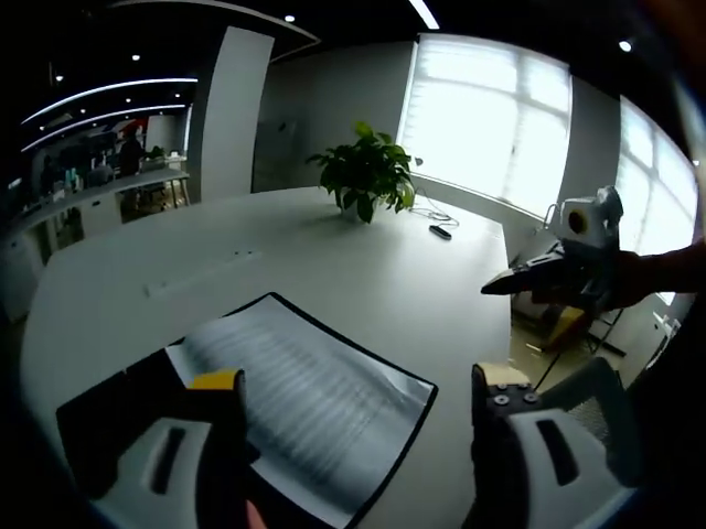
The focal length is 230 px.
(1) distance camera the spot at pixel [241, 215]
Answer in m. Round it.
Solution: 0.74
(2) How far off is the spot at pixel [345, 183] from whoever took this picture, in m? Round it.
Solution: 0.76
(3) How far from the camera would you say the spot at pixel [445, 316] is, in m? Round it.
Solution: 0.41
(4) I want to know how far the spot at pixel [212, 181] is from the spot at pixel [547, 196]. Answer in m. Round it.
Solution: 3.61
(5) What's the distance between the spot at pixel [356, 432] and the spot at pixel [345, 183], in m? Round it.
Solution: 0.72
